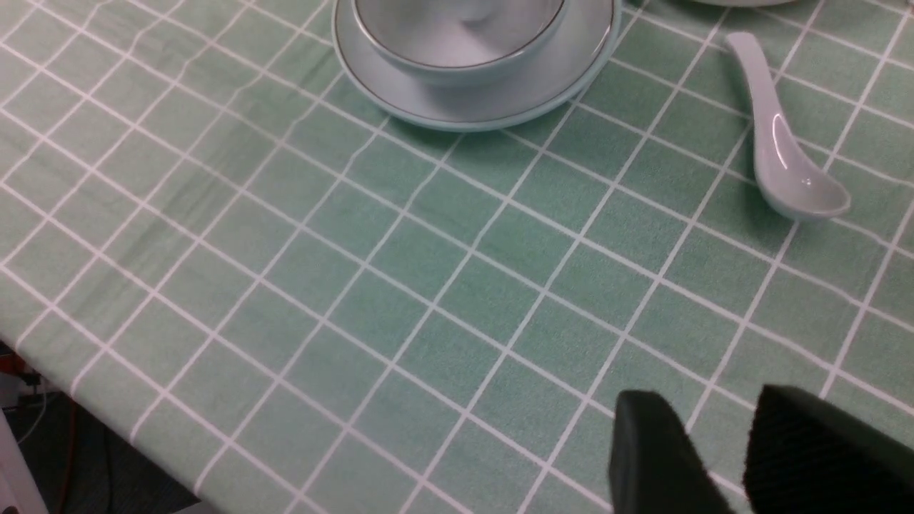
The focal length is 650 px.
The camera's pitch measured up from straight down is 24°.
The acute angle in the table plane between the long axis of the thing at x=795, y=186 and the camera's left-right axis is 78°.
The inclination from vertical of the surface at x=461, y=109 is 85°.
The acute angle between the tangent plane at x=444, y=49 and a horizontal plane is 15°.
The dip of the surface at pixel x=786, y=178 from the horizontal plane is 3°.
